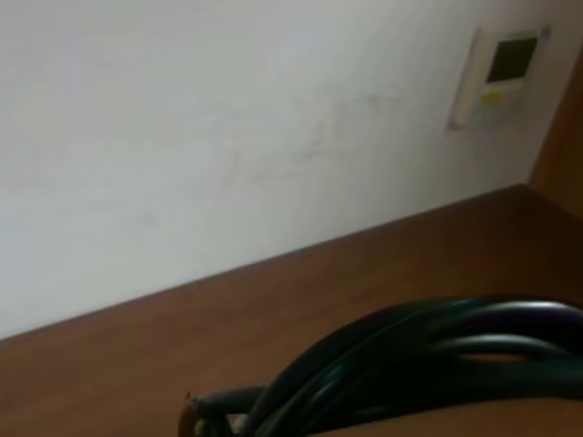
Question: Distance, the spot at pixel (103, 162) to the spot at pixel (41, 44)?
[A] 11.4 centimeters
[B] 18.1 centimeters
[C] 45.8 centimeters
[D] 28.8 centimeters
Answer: A

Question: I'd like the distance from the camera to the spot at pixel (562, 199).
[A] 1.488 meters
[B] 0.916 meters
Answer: B

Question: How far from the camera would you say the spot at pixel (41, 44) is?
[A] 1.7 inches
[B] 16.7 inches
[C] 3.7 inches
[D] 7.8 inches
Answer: B

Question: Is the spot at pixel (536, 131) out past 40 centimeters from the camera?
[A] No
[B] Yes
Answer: B

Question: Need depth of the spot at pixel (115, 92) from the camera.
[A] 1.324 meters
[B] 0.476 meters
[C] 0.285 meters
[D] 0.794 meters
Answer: B

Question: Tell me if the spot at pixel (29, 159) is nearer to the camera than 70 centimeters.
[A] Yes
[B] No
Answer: A

